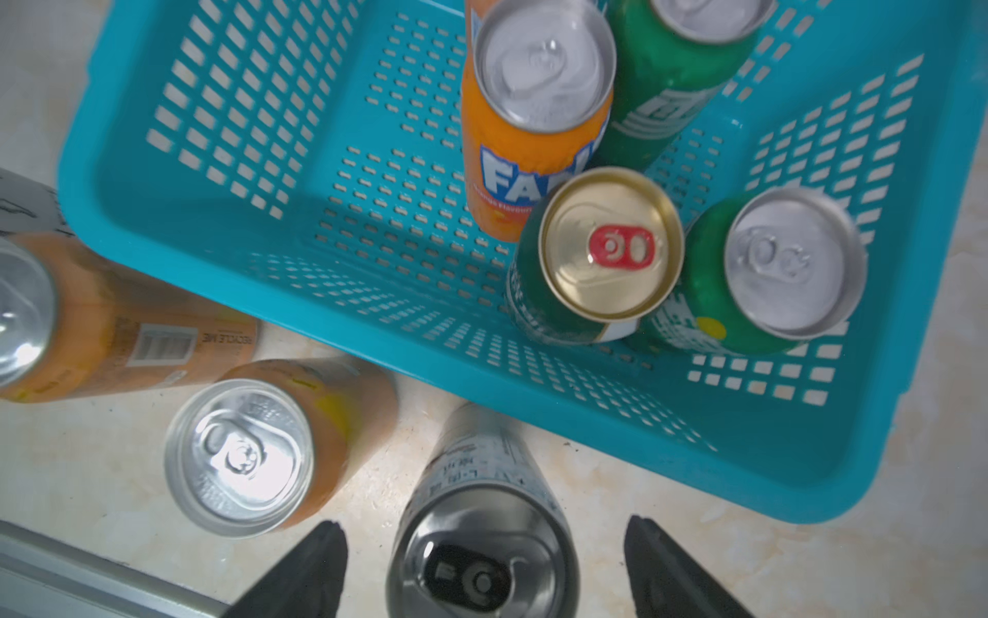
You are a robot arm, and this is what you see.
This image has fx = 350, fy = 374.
where's the turquoise basket at (262, 170) from the tool tip, lateral vertical and depth
Answer in mm. Answer in JSON. Positive means left and up and forward.
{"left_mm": 131, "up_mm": 73, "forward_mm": 151}
Do I correct left or right to get aligned with the outer green can at (770, 284)? Answer in JSON.
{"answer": "right"}
How far forward must the end effector still travel before its fingertips draw even with the outer green can at (770, 284) (mm)? Answer in JSON.
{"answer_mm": 60}
